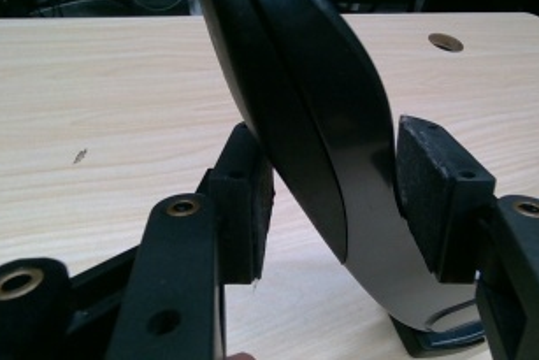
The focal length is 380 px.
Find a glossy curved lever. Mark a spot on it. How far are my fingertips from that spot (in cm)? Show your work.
Where the fingertips would meet: pixel (344, 156), depth: about 11.2 cm
Glossy curved lever: pixel (299, 69), depth: about 7.0 cm
Ahead = object depth - fingertip depth = 7.0 - 11.2 = -4.2 cm
Right of the fingertips: about -1.2 cm
Down from the fingertips: about -1.7 cm
Distance = sqrt(ahead^2 + right^2 + down^2) = sqrt((-4.2)^2 + (-1.2)^2 + (-1.7)^2) = 4.7 cm
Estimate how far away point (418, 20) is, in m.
0.563
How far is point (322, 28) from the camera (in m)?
0.068
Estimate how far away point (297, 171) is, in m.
0.084
